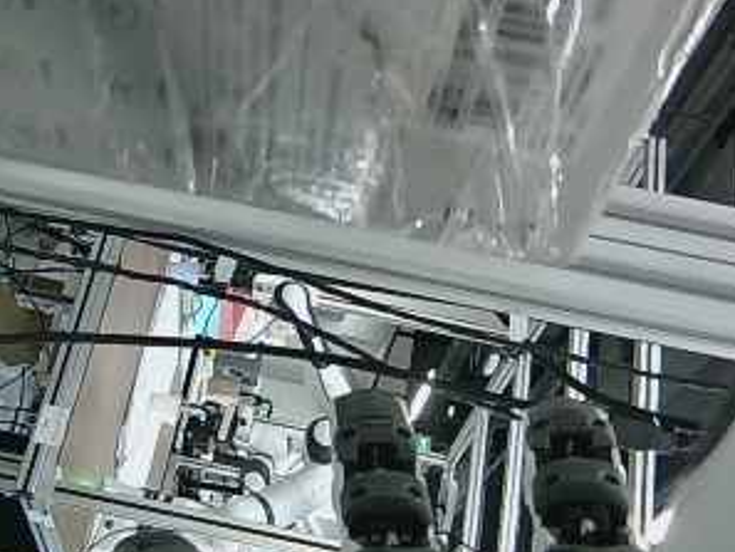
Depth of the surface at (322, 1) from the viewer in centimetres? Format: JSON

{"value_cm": 16.3}

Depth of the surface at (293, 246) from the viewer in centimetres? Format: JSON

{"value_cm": 48.9}

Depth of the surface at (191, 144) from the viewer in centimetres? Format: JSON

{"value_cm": 20.1}

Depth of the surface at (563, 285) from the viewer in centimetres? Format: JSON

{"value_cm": 49.6}

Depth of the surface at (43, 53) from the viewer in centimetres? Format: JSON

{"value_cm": 18.7}

